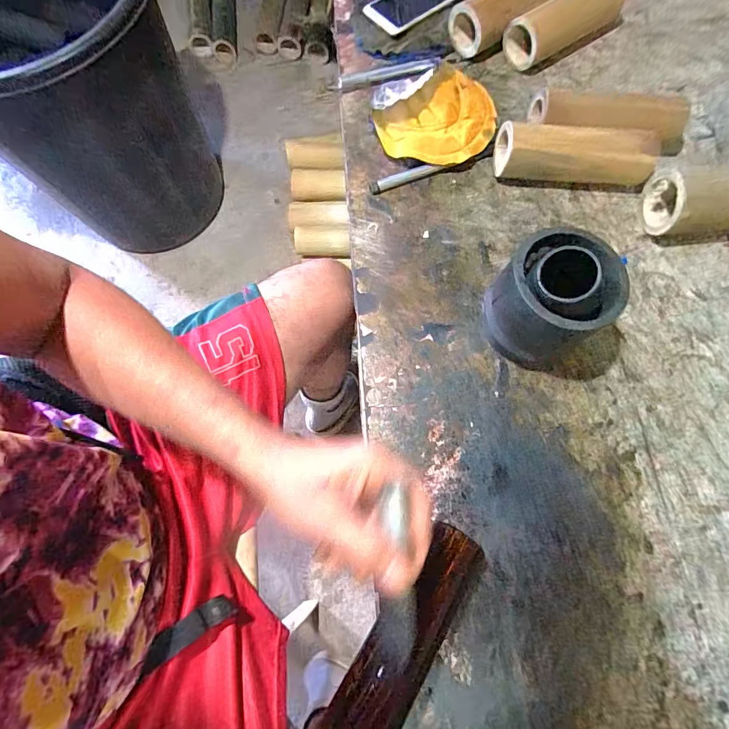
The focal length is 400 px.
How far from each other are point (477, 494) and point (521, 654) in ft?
0.46

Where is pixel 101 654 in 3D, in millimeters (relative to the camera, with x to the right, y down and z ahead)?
(-186, 205, 286)

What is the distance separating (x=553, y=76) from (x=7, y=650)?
0.80 m

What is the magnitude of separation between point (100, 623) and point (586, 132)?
0.65 meters

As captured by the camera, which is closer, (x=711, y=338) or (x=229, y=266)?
(x=711, y=338)

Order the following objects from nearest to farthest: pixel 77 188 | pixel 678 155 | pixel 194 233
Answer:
1. pixel 678 155
2. pixel 77 188
3. pixel 194 233

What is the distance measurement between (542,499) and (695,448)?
0.568ft

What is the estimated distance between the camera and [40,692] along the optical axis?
23.9 cm

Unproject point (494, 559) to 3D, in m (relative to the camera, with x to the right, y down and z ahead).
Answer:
(0.123, 0.184, 0.382)

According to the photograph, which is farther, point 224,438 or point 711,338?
point 711,338

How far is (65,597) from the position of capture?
265mm

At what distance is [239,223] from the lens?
1.10m

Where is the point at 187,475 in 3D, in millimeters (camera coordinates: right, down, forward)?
(-185, 116, 424)

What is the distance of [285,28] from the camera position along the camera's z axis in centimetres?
119.0

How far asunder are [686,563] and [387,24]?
0.73 meters

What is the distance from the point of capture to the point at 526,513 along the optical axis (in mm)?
394

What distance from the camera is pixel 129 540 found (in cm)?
32.8

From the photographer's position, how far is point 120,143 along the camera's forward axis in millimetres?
765

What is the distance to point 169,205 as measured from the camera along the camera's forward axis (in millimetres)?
928

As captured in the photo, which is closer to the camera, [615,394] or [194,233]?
[615,394]

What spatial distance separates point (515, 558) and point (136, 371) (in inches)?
14.47

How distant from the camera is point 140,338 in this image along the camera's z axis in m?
0.31

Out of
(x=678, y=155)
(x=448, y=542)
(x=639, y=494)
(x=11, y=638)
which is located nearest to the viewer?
(x=11, y=638)
